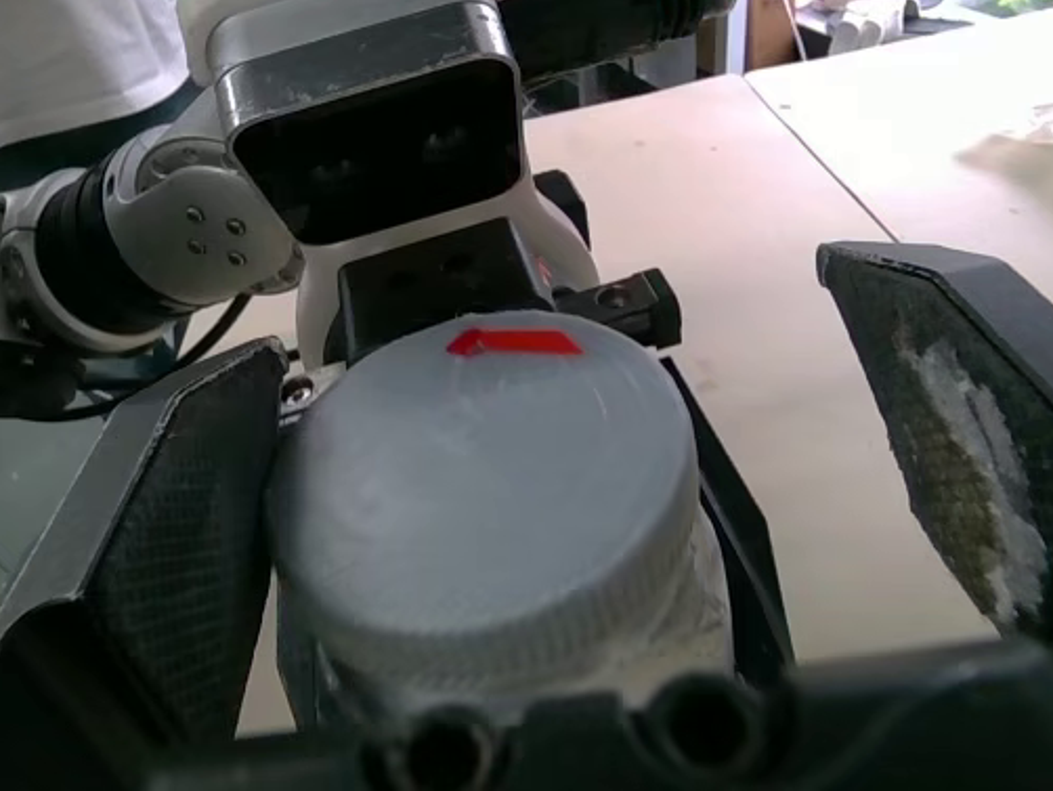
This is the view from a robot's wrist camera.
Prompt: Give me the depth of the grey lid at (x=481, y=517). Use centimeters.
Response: 8.5 cm

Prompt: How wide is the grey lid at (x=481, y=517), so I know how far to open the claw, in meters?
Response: 0.046 m

